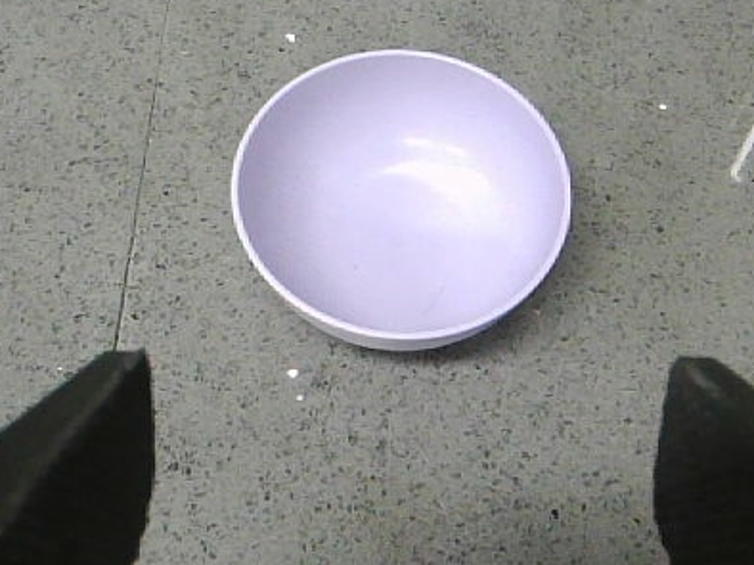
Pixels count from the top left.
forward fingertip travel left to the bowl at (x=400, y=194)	28.7 centimeters
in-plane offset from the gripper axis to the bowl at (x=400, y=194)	left: 0.3 centimeters, down: 8.2 centimeters
